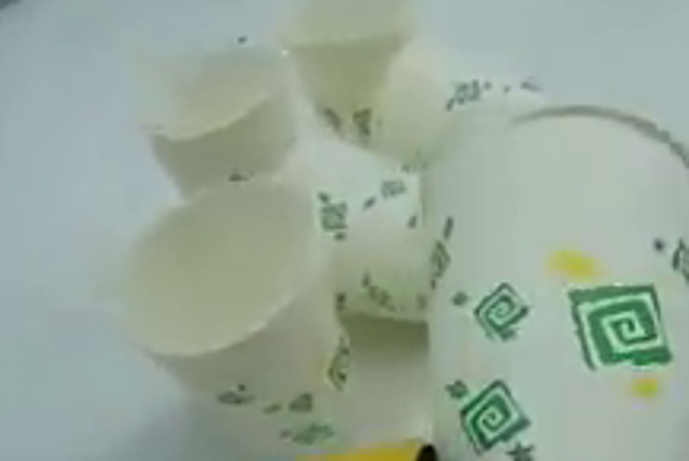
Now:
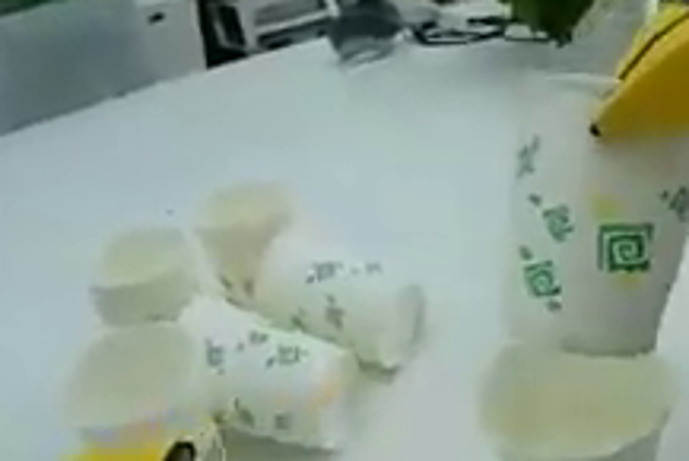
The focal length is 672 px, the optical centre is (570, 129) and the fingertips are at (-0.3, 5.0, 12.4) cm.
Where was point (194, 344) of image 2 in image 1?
[307, 203]
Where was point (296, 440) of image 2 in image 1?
[451, 322]
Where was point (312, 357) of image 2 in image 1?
[473, 208]
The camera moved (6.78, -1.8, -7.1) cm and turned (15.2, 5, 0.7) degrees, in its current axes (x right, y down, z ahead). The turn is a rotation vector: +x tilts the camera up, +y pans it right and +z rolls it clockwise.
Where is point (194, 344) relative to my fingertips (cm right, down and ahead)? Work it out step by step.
Same point in image 1: (307, 203)
Lens distortion: too large to triangulate
Depth by eye ≈ 25.5 cm
Right of the camera ≈ -16.8 cm
Down from the camera ≈ 9.6 cm
From the fingertips = (right, down, depth) - fingertips = (-16.8, 9.6, 25.5) - (-0.3, 5.0, 12.4) = (-16.5, 4.6, 13.1) cm
Would the fingertips close on that exact spot? no
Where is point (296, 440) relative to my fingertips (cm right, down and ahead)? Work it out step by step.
Same point in image 1: (451, 322)
Lens distortion: too large to triangulate
Depth by eye ≈ 27.8 cm
Right of the camera ≈ -13.2 cm
Down from the camera ≈ 14.9 cm
From the fingertips = (right, down, depth) - fingertips = (-13.2, 14.9, 27.8) - (-0.3, 5.0, 12.4) = (-12.9, 9.9, 15.4) cm
Would the fingertips close on that exact spot? no
